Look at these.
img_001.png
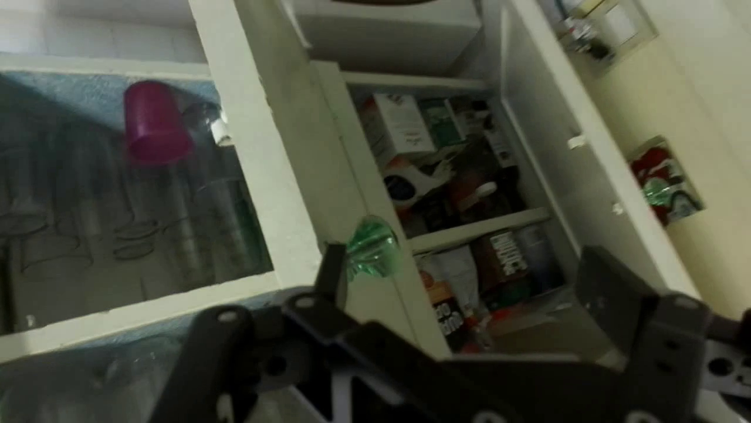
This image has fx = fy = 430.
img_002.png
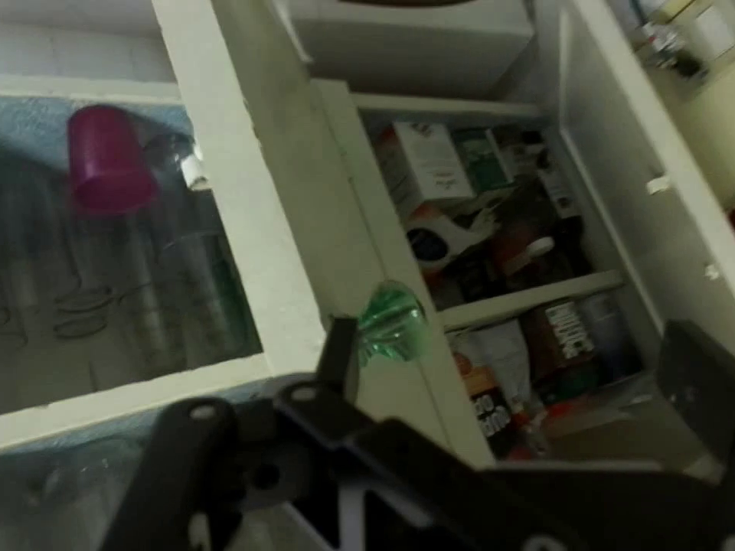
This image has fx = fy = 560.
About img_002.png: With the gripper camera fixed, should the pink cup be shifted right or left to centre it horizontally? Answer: right
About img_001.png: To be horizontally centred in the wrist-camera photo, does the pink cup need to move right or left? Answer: right
